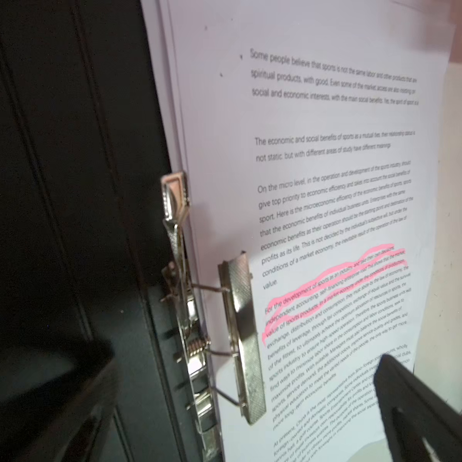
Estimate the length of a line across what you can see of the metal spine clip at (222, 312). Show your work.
Real span ~ 3.2 cm
Edge pixels: (176, 318), (253, 309)
Span in pixels = sqrt((253 - 176)**2 + (318 - 309)**2) = 78 px
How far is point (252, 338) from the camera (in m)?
0.101
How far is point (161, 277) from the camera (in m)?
0.100
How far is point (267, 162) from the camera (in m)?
0.118
